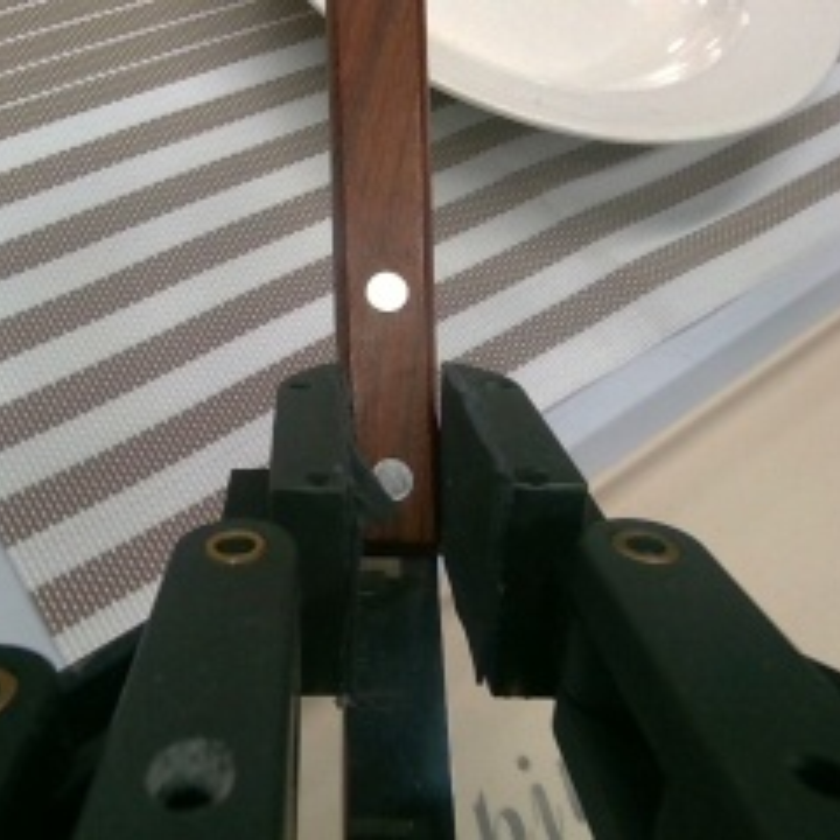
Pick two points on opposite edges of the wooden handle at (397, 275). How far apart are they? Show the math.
Physical size ≈ 1.3 cm
Endpoints: (338, 277), (433, 274)
Apparent size = √((433 − 338)² + (277 − 274)²) = 95 px
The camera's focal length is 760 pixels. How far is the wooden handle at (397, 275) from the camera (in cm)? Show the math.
Distance = focal length × physical size / apparent size = 760 × 1.3 / 95 = 10.4 cm
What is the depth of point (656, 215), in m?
0.248
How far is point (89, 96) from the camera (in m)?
0.232
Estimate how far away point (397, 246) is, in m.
0.102
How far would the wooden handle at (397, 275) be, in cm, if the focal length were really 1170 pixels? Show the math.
Distance = focal length × physical size / apparent size = 1170 × 1.3 / 95 = 16.0 cm
